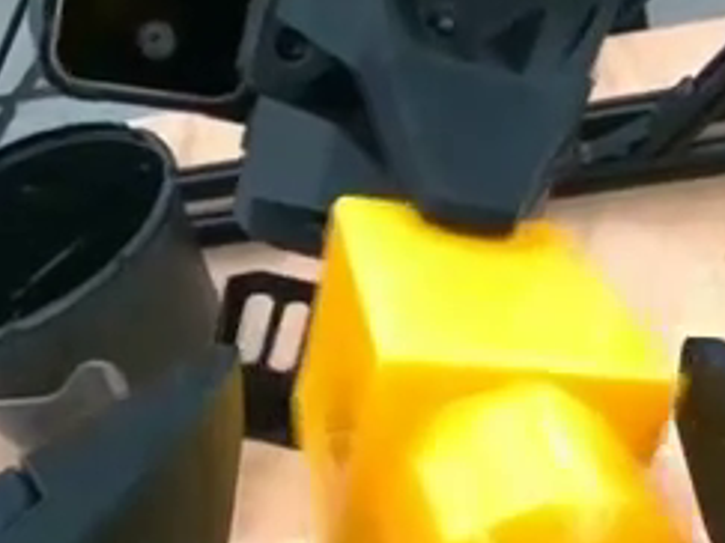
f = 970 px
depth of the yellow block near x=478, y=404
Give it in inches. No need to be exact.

Close to 4 inches.

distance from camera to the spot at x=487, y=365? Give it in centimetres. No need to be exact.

I'd say 10 centimetres.

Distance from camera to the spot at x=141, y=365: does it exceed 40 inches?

no

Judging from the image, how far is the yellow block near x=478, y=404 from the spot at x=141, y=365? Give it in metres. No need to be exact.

~0.44 metres

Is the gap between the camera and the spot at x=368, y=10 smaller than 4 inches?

no

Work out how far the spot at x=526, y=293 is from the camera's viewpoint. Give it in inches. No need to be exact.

4 inches from the camera.

